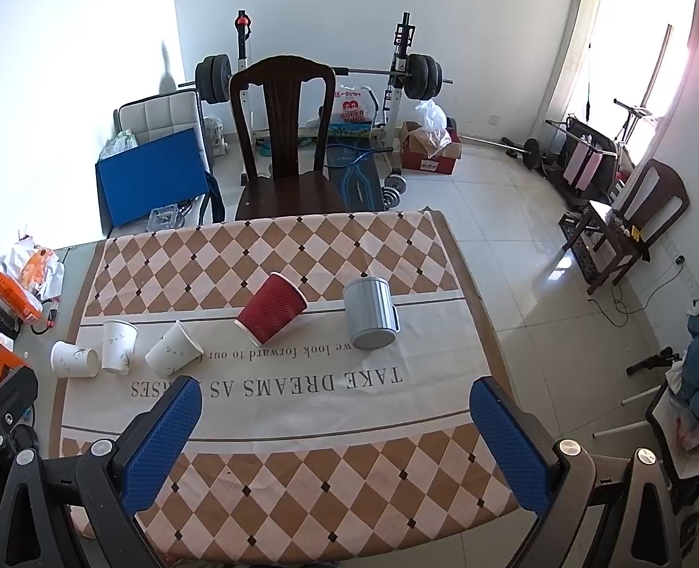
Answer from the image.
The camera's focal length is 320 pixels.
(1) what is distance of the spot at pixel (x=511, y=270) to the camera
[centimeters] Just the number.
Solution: 171.5
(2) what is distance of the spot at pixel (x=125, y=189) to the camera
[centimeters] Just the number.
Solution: 102.6
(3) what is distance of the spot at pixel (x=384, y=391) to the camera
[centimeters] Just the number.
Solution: 52.3
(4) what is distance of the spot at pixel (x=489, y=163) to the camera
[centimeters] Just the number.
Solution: 244.3
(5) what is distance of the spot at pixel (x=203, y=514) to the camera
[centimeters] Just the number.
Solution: 36.5
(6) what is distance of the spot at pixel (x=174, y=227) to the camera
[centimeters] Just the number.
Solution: 108.6
